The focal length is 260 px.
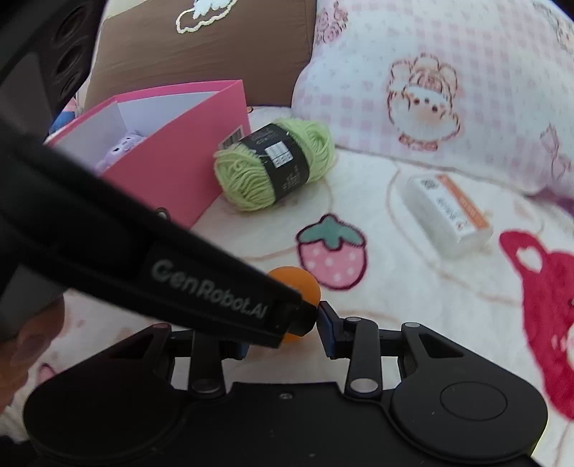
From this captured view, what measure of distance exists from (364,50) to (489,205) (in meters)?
0.259

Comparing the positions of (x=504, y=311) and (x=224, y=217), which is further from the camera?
(x=224, y=217)

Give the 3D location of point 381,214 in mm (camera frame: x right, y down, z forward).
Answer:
(96, -34, 252)

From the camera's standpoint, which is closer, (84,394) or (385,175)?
(84,394)

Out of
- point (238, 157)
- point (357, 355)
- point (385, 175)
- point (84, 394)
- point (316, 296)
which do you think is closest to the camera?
point (84, 394)

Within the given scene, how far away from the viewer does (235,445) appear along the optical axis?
0.040 m

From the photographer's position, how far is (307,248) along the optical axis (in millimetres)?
234

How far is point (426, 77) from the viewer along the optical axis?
0.258 meters

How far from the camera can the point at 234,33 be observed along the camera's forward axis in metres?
0.345

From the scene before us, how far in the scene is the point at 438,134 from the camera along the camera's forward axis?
276mm

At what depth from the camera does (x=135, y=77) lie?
431 millimetres

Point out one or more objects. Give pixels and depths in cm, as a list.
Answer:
- pink box (179, 158): 22.3 cm

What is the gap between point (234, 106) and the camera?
0.879 ft

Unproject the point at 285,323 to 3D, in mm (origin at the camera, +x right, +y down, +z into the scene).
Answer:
(0, 22, 76)

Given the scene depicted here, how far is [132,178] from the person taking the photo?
0.182 metres

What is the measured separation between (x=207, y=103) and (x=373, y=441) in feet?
0.904

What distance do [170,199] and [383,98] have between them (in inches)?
10.91

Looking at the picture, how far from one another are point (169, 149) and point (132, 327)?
155 millimetres
